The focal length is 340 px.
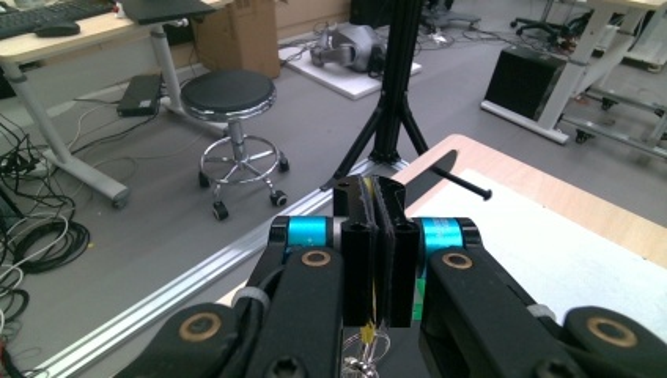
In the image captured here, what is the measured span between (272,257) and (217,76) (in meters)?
1.300

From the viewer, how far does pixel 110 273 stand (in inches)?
44.62

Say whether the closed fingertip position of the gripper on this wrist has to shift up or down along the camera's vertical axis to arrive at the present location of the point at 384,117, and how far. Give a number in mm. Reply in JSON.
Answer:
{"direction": "up", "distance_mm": 313}

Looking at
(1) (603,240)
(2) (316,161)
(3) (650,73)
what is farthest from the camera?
(3) (650,73)

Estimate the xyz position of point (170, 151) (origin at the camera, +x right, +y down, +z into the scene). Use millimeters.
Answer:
(-786, -178, 1642)

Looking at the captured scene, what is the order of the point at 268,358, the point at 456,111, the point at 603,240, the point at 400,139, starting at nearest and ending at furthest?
the point at 268,358
the point at 603,240
the point at 400,139
the point at 456,111

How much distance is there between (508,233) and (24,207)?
1.673 m

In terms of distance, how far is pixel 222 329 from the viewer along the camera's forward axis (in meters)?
0.055

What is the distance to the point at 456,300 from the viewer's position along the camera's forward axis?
0.061 metres

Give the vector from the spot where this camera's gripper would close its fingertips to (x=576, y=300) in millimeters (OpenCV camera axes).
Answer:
(270, 120, 276)

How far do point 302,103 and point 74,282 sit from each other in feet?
4.670

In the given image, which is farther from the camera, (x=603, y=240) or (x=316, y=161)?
(x=316, y=161)

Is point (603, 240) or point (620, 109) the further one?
point (620, 109)

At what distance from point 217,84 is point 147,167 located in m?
0.630

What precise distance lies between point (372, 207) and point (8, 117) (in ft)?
8.223

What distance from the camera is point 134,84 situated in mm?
2097

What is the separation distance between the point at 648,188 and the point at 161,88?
264.1 centimetres

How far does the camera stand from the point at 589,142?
1.853m

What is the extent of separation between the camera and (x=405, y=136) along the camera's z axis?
1847 millimetres

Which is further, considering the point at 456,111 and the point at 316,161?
the point at 456,111

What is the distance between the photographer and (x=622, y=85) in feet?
7.851

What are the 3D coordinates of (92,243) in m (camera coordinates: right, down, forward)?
(-0.871, 0.196, 1.221)

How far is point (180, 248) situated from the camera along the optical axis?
122.0cm

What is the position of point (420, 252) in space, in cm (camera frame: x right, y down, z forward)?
(2.1, 1.6, 8.3)

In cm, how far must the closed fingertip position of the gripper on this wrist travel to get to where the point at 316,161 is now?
152.9

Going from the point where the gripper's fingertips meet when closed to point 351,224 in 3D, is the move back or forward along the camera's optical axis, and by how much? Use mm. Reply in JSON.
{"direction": "back", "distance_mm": 28}

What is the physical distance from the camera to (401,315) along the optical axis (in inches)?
3.40
